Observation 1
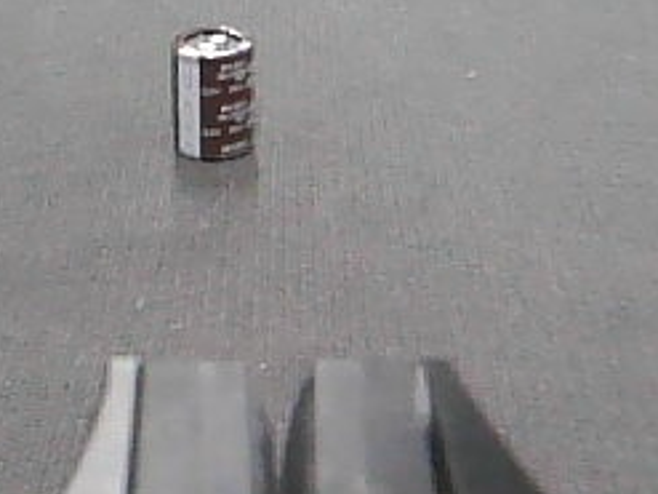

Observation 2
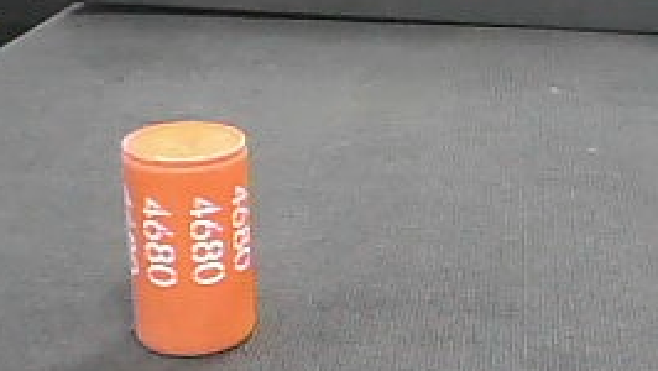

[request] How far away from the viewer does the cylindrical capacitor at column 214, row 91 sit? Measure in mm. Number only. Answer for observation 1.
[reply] 466
